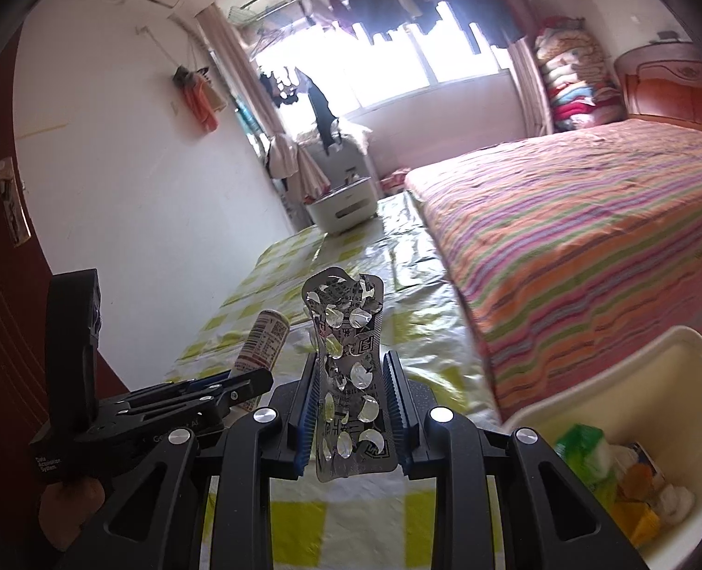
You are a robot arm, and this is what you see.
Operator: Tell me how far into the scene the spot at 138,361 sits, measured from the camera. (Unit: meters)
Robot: The depth is 0.576 meters.
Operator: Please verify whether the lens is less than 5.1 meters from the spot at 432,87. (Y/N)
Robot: Y
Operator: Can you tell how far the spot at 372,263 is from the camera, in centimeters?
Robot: 53.5 centimeters, roughly.
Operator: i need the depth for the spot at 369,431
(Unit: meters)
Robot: Looks like 0.094 meters.
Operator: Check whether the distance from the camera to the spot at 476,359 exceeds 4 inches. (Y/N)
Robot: Y
